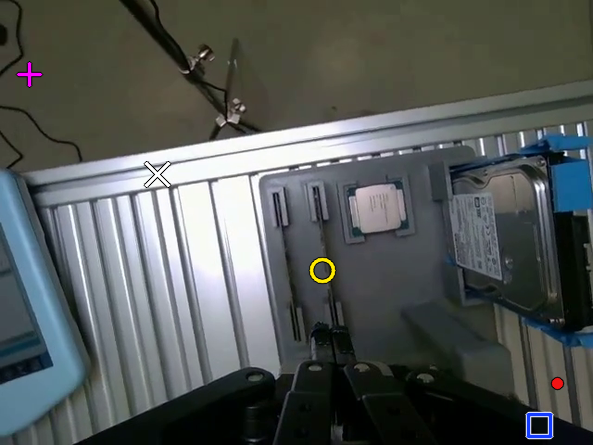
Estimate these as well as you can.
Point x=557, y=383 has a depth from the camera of 360mm.
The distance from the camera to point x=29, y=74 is 1201mm.
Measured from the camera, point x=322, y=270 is 343mm away.
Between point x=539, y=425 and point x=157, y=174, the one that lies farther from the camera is point x=157, y=174.
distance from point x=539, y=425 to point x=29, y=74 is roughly 1564mm
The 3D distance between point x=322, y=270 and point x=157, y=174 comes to 184mm.
